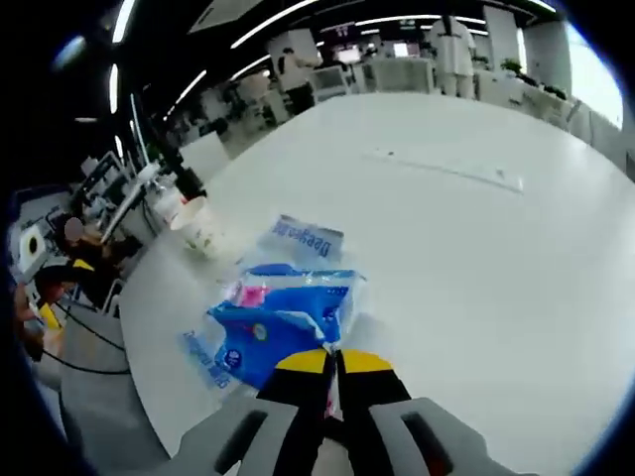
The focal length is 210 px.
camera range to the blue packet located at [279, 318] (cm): 12
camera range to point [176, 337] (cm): 22
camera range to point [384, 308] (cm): 18
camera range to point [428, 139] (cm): 35
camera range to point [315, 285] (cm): 14
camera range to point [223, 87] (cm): 306
